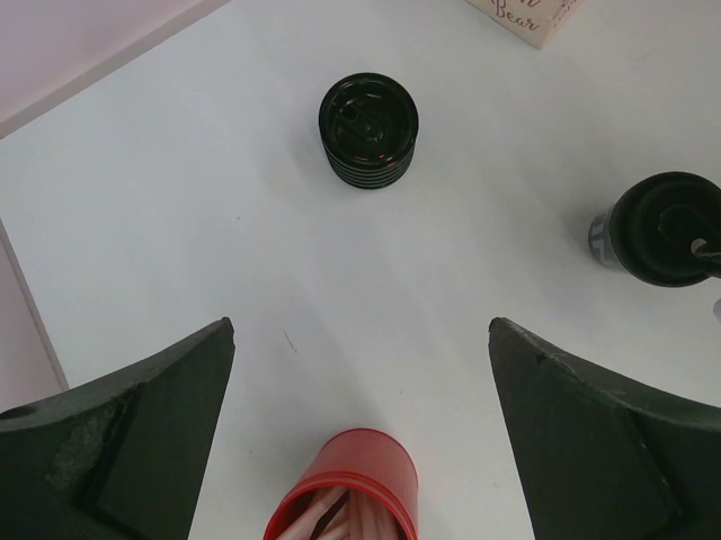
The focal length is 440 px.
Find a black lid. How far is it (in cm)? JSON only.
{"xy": [368, 113], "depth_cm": 39.6}
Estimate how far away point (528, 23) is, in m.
0.438
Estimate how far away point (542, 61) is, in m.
0.461
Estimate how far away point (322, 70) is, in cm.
48.9
